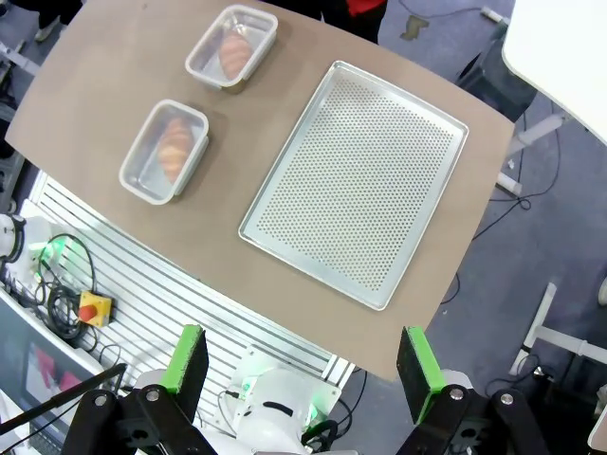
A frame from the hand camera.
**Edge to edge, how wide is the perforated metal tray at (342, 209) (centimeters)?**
It measures about 30.5 cm.

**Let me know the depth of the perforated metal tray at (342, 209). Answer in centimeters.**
About 63.1 cm.

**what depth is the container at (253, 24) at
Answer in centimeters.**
Roughly 63.9 cm.

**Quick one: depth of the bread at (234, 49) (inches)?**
Around 25.9 in.

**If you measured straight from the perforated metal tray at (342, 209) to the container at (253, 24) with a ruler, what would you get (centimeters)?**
Somewhere around 44.1 cm.

